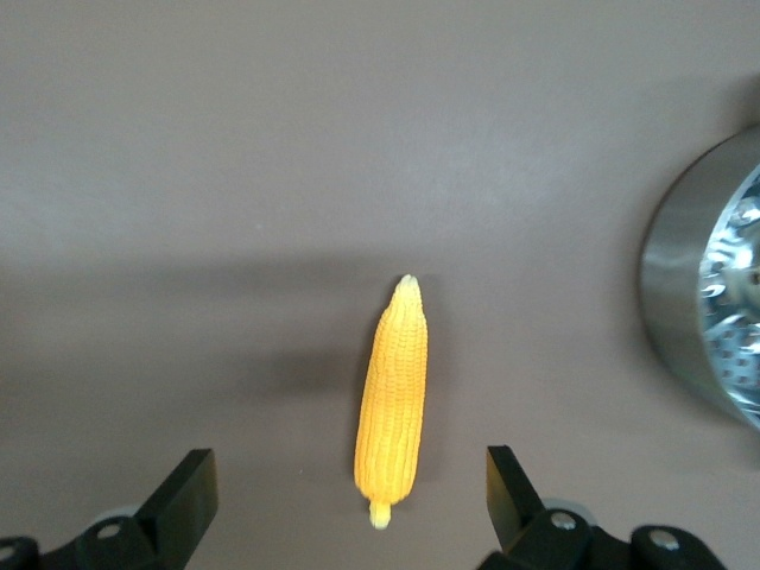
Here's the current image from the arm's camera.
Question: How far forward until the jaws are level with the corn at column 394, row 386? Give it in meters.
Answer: 0.175 meters

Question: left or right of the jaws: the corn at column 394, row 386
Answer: Right

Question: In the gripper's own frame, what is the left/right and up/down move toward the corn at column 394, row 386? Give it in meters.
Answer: Right by 0.021 meters, down by 0.035 meters

